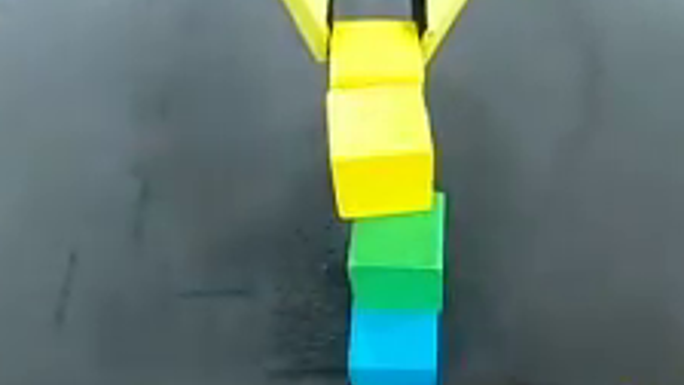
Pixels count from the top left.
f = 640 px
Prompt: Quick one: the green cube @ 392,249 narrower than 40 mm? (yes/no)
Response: Yes.

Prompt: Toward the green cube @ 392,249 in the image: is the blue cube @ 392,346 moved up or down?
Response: Up.

